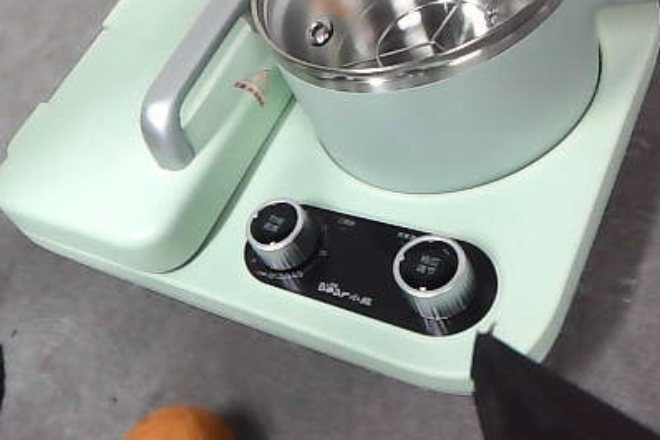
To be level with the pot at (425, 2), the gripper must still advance 0.259 m.
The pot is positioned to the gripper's right.
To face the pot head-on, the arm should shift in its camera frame up.
